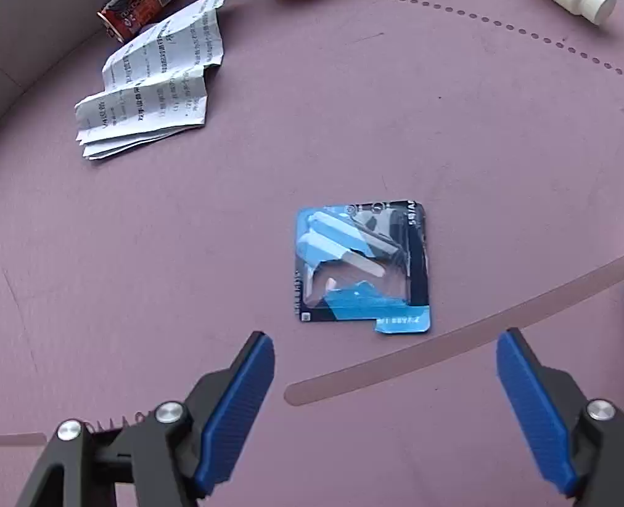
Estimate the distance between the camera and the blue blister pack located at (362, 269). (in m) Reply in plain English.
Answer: Maybe 0.215 m.
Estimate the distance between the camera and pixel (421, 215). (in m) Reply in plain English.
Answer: Maybe 0.212 m.
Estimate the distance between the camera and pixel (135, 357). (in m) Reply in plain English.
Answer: Maybe 0.247 m.
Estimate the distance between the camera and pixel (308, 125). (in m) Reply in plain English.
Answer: Maybe 0.256 m.
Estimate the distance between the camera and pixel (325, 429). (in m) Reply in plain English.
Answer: Maybe 0.198 m.
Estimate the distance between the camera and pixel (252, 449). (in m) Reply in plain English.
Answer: Maybe 0.207 m.
